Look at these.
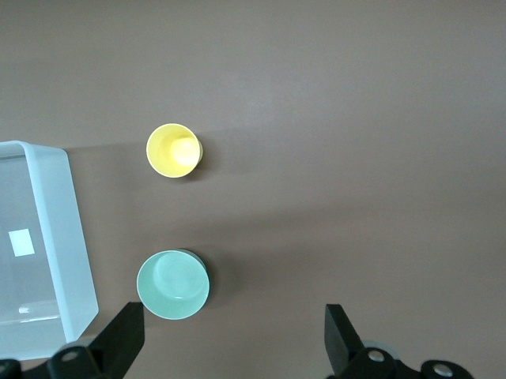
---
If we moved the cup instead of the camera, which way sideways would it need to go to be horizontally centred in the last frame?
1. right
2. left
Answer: 1.
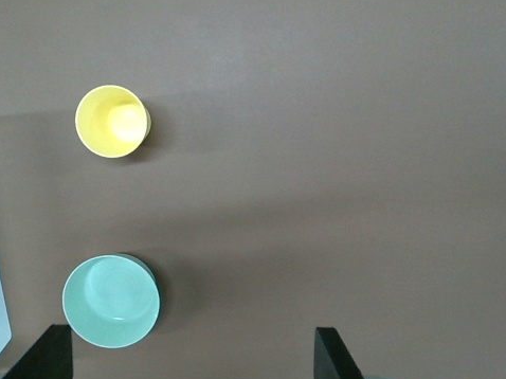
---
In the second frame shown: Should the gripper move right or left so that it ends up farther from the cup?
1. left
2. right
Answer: 2.
